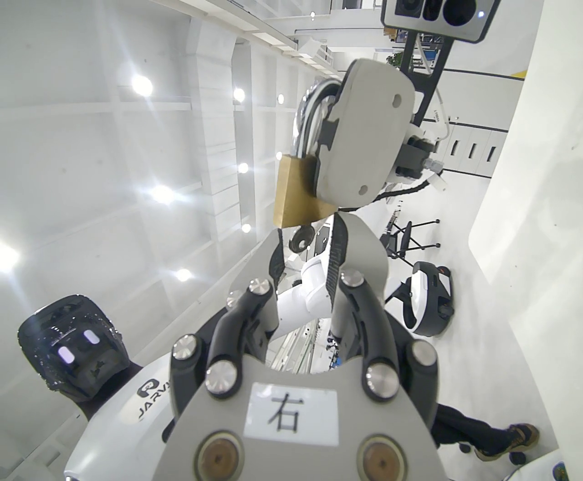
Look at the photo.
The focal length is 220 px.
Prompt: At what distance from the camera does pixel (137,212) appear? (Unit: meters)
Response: 3.01

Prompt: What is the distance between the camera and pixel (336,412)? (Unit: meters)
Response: 0.05

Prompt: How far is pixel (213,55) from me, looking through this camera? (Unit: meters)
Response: 2.96

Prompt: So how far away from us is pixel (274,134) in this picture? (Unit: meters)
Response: 4.74

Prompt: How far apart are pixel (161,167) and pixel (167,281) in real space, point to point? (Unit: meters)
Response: 1.92

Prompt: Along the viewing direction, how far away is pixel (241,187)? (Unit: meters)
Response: 4.44

